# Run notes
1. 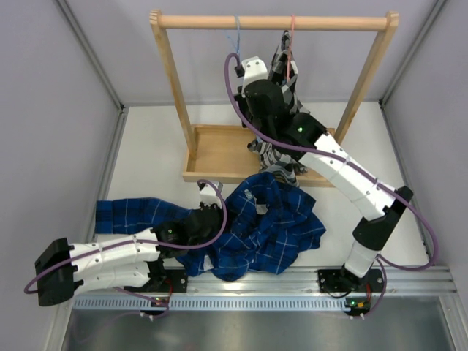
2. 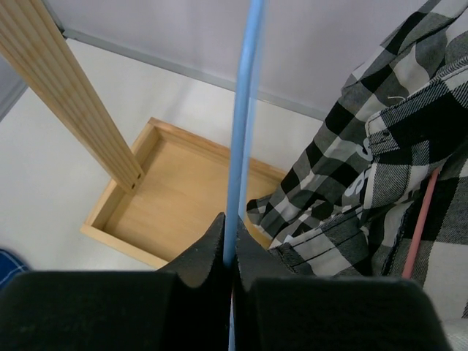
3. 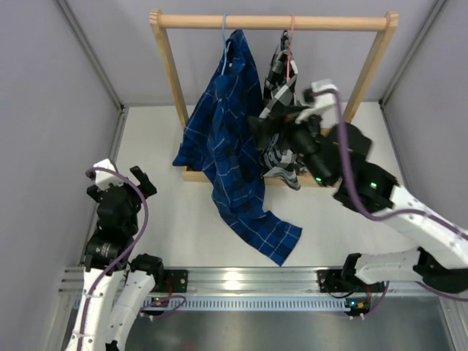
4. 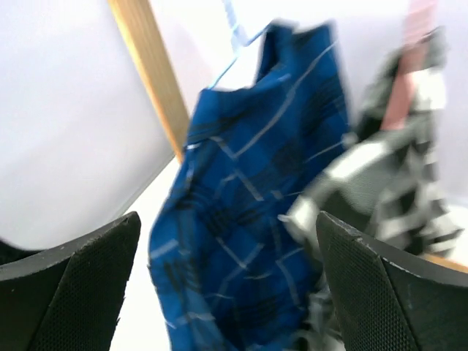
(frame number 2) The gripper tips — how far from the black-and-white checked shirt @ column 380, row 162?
10.7 centimetres
